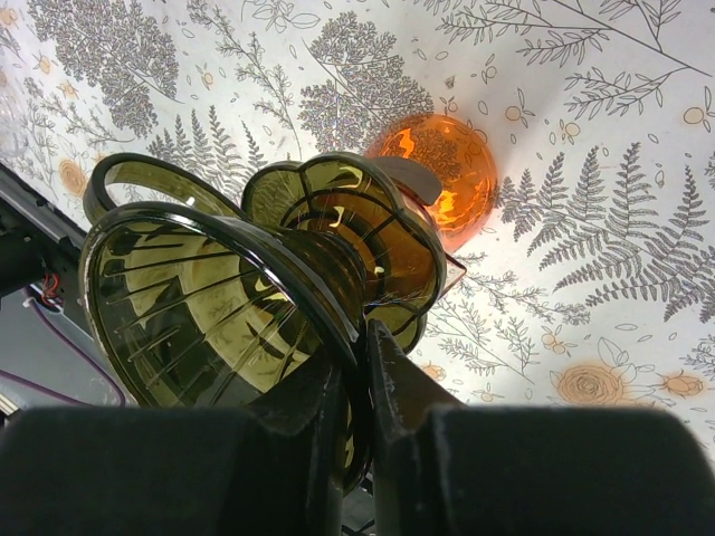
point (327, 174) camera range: 163 millimetres
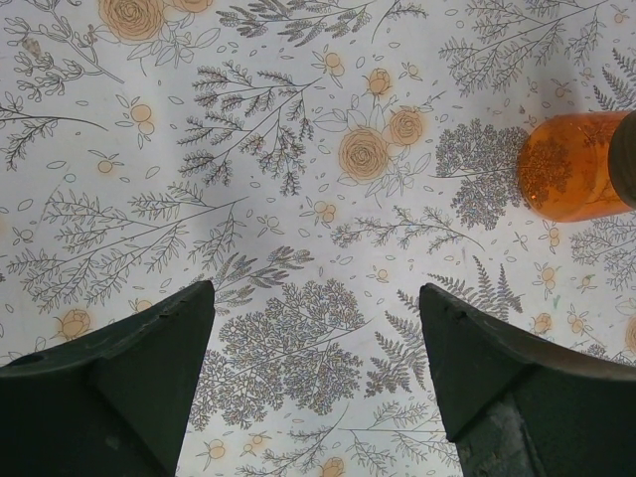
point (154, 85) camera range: 256 millimetres
